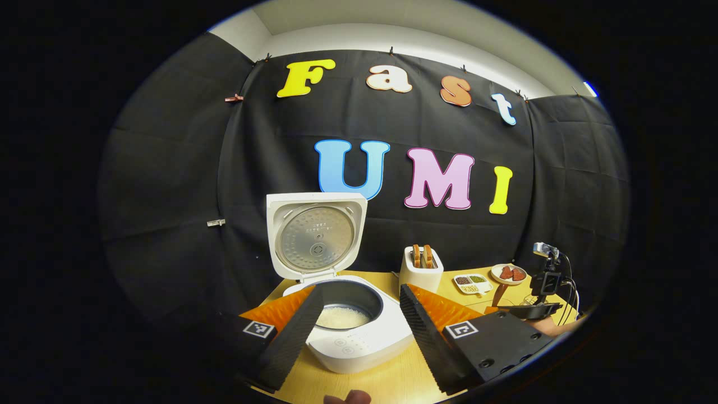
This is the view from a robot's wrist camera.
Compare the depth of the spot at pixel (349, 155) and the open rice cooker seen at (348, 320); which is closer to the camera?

open rice cooker seen at (348, 320)

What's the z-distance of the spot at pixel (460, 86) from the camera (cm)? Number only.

67.5

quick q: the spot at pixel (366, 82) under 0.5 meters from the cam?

nope

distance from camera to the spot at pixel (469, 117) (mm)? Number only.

709

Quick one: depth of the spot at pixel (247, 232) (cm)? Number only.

77.1

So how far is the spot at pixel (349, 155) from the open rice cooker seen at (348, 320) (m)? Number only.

0.697

